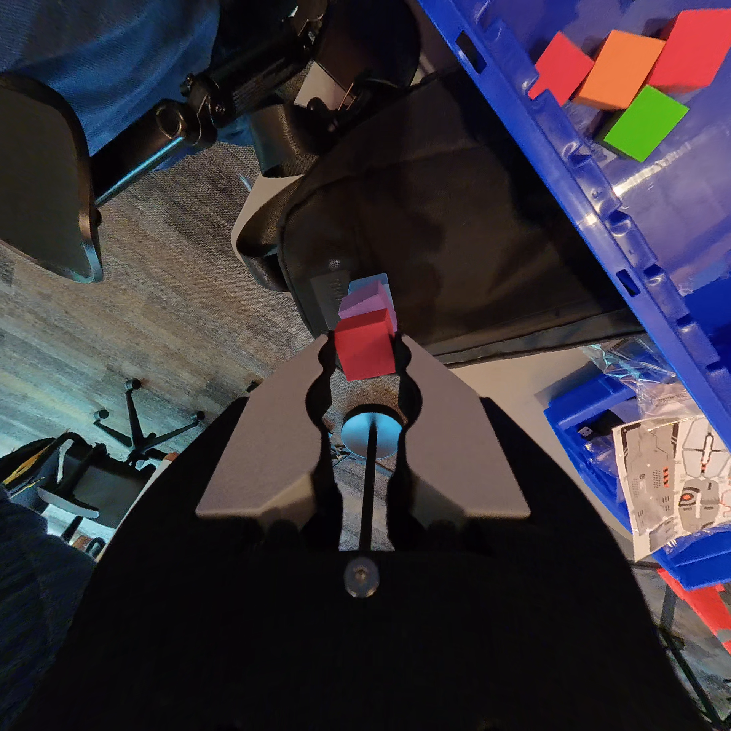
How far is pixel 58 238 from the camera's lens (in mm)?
215

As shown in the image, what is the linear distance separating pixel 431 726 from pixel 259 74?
0.332 metres

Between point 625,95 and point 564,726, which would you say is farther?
point 625,95

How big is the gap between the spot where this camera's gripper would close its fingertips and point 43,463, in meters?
1.886

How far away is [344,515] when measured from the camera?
7.557 feet

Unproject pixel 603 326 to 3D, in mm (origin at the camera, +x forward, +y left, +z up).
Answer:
(238, -185, 30)

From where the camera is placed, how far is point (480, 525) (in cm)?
6.2

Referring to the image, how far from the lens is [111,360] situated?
5.613 ft

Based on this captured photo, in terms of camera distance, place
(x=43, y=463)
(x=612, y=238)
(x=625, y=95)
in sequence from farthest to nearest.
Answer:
(x=43, y=463) > (x=625, y=95) > (x=612, y=238)

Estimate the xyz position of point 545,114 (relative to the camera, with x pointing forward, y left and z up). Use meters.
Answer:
(0.125, -0.074, 0.103)

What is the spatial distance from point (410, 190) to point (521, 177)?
0.237 feet

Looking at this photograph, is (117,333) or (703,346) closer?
(703,346)

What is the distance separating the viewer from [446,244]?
0.205 meters

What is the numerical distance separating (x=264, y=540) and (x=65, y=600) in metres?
0.273

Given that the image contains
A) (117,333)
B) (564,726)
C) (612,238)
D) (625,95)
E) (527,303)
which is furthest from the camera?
(117,333)

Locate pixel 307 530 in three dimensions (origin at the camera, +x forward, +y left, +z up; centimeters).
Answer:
(21.2, 4.0, -11.4)

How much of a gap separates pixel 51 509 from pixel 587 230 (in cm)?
380.2

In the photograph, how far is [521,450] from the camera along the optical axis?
0.076 meters

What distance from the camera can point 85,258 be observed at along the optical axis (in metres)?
0.218

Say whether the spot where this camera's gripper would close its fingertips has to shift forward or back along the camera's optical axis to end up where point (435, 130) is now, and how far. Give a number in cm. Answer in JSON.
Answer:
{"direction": "forward", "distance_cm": 3.1}

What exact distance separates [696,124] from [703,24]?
0.168 feet

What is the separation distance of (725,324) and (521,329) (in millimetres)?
139

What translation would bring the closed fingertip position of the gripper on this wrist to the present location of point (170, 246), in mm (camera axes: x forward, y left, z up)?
(1207, 864, 514)

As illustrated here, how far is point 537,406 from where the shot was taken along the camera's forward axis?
0.373m

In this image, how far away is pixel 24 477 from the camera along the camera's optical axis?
127.2 cm

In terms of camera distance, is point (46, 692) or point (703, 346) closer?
point (46, 692)

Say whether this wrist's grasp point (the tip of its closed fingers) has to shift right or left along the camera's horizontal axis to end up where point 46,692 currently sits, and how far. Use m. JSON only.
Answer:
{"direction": "left", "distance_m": 0.043}
